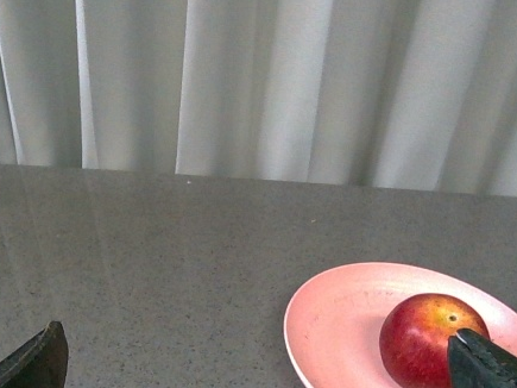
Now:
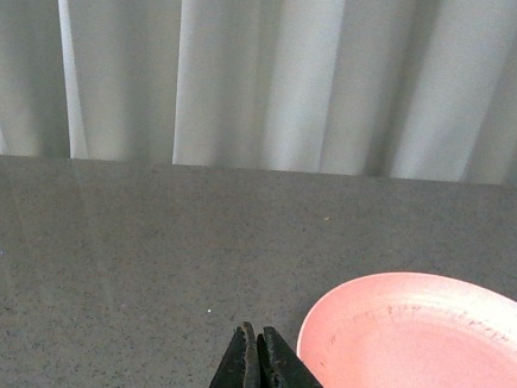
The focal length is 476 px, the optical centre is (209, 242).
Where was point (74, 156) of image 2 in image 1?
[85, 166]
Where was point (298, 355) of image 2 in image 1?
[285, 329]
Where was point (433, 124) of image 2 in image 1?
[408, 138]
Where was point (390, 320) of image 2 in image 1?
[366, 303]
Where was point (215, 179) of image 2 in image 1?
[214, 187]
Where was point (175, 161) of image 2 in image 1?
[177, 171]
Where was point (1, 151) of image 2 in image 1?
[19, 162]
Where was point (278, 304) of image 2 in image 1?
[269, 290]
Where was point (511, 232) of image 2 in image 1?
[478, 233]
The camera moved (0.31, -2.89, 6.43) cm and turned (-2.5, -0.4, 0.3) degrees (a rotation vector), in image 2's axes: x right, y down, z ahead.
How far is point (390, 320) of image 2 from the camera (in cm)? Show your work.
Same point in image 1: (366, 303)
Lens distortion: small
With the camera's turn undone = (366, 303) rotated by (2.5, 0.4, -0.3) degrees = (369, 281)
Parallax in y = 281 − 320 = -39 px
Pixels from centre = 281 − 242 = 39 px
Depth = (focal length × move down − pixels from centre × move ahead) / parallax = (476 × (-2.89) − 39 × 6.43) / (-39) = (-1375.64 − 250.77) / (-39) = -1626.41 / (-39) = 41.7 cm
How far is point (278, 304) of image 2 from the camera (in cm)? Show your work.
Same point in image 1: (269, 290)
Lens distortion: small
With the camera's turn undone = (269, 290) rotated by (2.5, 0.4, -0.3) degrees = (272, 269)
Parallax in y = 269 − 304 = -35 px
Pixels from centre = 269 − 242 = 27 px
Depth = (focal length × move down − pixels from centre × move ahead) / parallax = (476 × (-2.89) − 27 × 6.43) / (-35) = (-1375.64 − 173.61) / (-35) = -1549.25 / (-35) = 44.3 cm
